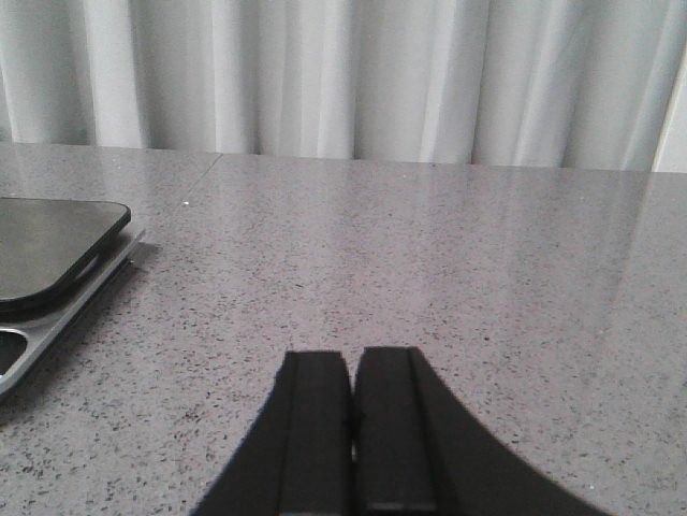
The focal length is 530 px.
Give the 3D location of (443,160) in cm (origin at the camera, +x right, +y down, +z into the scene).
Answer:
(13.8, -11.3, 70.3)

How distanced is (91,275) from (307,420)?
266 millimetres

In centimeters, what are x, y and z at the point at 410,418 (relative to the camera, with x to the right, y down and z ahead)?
(1.1, 2.8, 8.6)

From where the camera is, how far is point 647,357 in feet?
0.987

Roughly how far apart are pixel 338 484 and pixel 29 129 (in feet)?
2.444

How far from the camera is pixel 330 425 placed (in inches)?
3.24

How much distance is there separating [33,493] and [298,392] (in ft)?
0.542

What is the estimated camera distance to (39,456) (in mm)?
214

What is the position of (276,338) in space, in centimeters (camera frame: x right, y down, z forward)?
(-3.6, 5.2, 30.0)

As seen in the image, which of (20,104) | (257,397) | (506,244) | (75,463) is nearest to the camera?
(75,463)

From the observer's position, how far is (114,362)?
27.3 centimetres

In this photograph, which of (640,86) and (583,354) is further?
(640,86)

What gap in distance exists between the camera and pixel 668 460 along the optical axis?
22.9 cm

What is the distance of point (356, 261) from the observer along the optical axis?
15.71 inches

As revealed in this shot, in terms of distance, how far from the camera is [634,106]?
2.259 feet

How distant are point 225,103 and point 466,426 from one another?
0.643 metres

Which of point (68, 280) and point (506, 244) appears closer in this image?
point (68, 280)

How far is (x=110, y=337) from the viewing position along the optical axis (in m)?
0.293

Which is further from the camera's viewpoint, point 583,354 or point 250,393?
point 583,354

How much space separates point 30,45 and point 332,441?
725 mm

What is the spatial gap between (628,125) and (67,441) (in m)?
0.724

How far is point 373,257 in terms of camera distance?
1.341 feet

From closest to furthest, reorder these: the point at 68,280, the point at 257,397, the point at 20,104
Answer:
the point at 257,397, the point at 68,280, the point at 20,104
